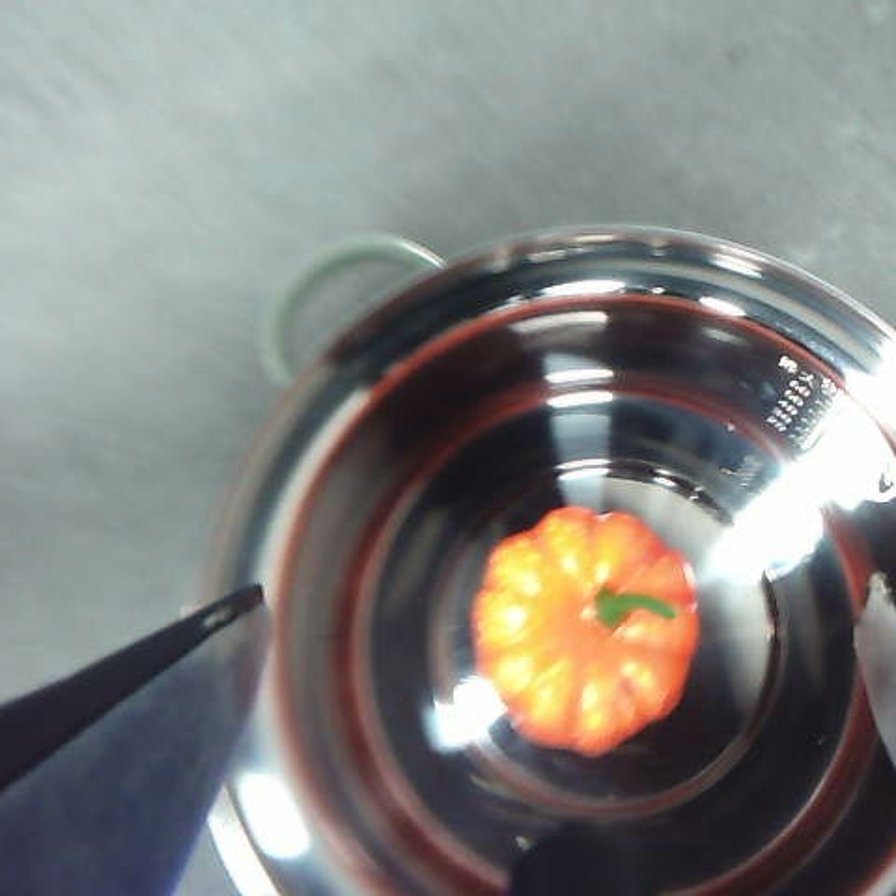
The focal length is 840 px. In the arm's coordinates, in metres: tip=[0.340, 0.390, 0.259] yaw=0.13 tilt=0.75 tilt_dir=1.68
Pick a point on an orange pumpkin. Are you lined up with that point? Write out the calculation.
Orange pumpkin: pixel (583, 605)
Where the gripper would land if lowered vertically: (554, 690)
Gap right in the image ≈ 0.009 m
Gap up in the image ≈ 0.025 m
Image right, in the arm's axes = (cos(yaw), sin(yaw)) = (cos(0.13), sin(0.13)) = (0.992, 0.130)
Image up, in the arm's axes = (-sin(yaw), cos(yaw)) = (-0.130, 0.992)
Move = gap right · image right + gap up · image up = 0.009 · (0.992, 0.130) + 0.025 · (-0.130, 0.992) = (0.006, 0.026) m
New position = tip + move = (0.340, 0.390) + (0.006, 0.026) = (0.346, 0.416) m
Length of the move = √(0.006² + 0.026²) = 0.027 m
Lined up (within 0.02 m)? 0.027 ≥ 0.02, so no
